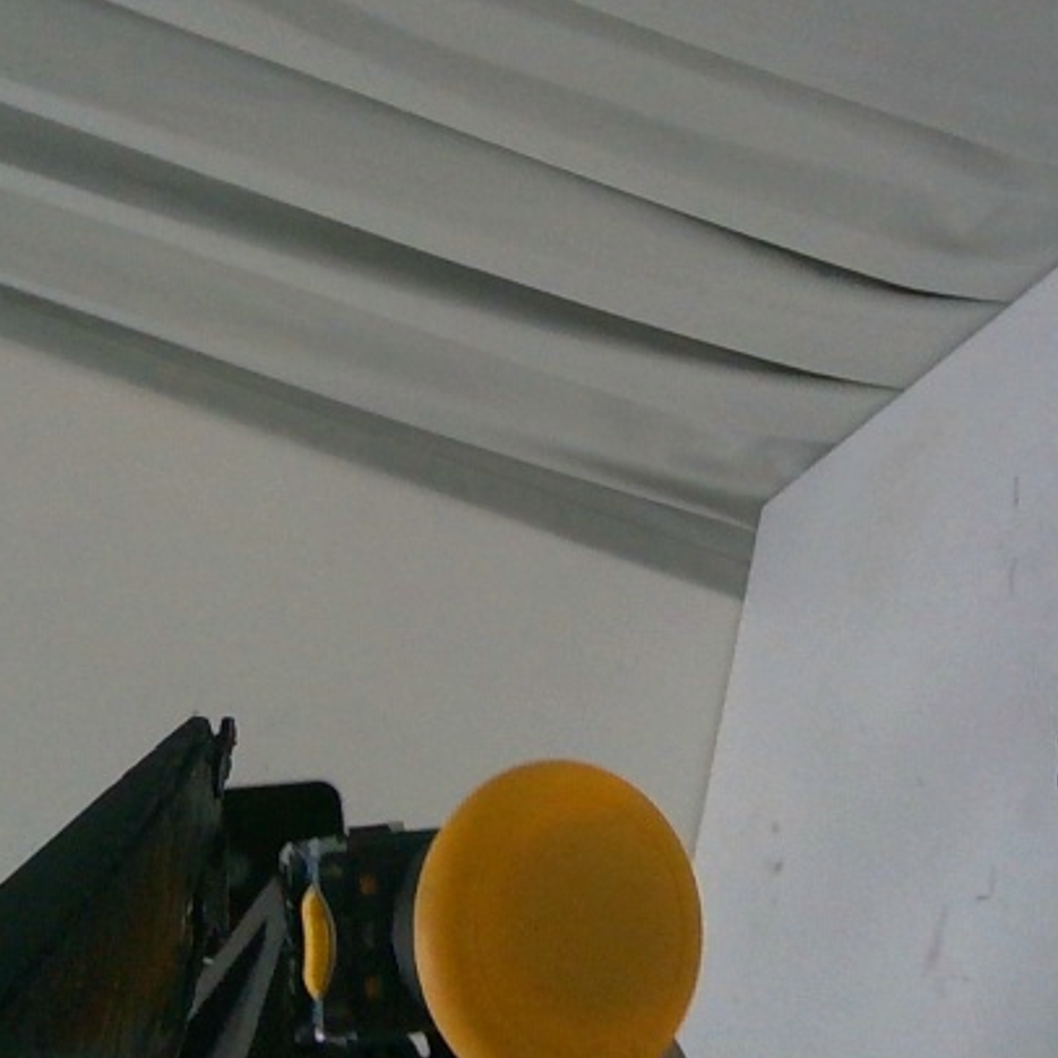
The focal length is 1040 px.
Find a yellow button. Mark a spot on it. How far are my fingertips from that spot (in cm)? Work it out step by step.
Where the fingertips would meet: pixel (602, 723), depth ≈ 10.0 cm
Yellow button: pixel (556, 905), depth ≈ 11.4 cm
Forward = object depth − fingertip depth = 11.4 − 10.0 = 1.4 cm
Right of the fingertips ≈ -0.4 cm
Down from the fingertips ≈ 2.4 cm
Total distance = √(forward² + right² + down²) = √(1.4² + (-0.4)² + 2.4²) = 2.8 cm
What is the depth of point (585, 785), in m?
0.120
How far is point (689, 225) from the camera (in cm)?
61.1
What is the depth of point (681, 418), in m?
0.839
